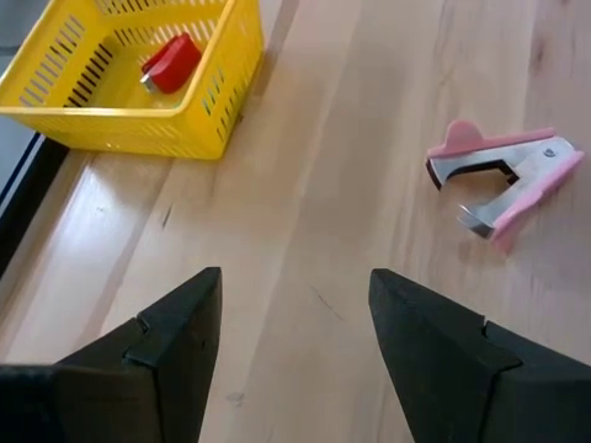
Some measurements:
Seen from the camera, the red stapler near (170, 62) lies further off than the pink staple remover near (509, 169) by about 88 mm.
Of the spot at (9, 329) and the spot at (299, 359), the more remote from the camera is the spot at (9, 329).
The distance separating the red stapler near (170, 62) and the pink staple remover near (509, 169) is roughly 206 mm.
When the spot at (406, 288) and the spot at (581, 359) are compared by camera distance, the farther is the spot at (581, 359).
Measured from the camera, the spot at (172, 245) is 214 mm away.
As the crow flies, the spot at (9, 329) to the spot at (581, 359) is 280 mm.
The camera sees the spot at (5, 286) at a depth of 238 mm.
